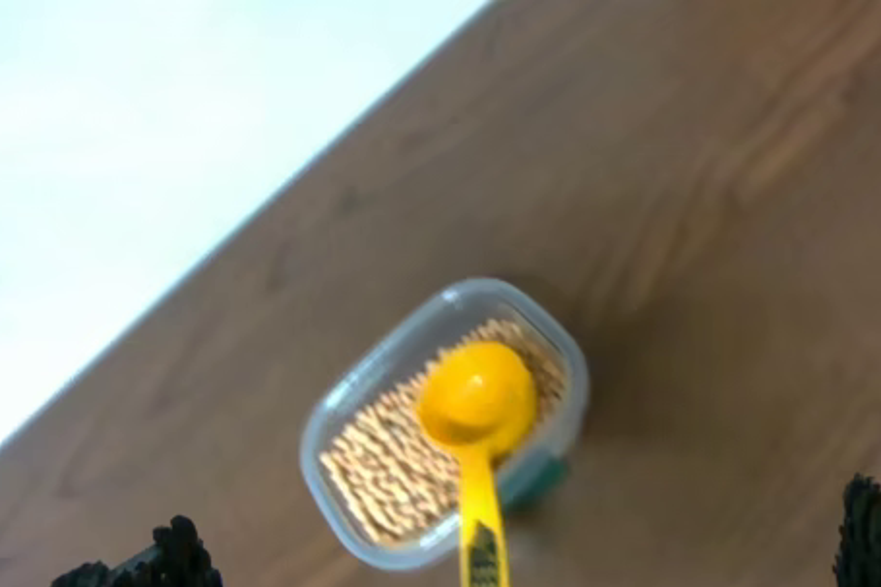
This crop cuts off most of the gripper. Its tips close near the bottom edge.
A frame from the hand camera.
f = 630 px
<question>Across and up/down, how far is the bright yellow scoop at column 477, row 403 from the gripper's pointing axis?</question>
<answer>To line the gripper up with the bright yellow scoop at column 477, row 403 in its own frame, it should move 18 millimetres left and 102 millimetres down.</answer>
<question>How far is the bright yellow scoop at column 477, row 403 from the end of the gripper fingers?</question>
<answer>About 252 millimetres from the bright yellow scoop at column 477, row 403.</answer>
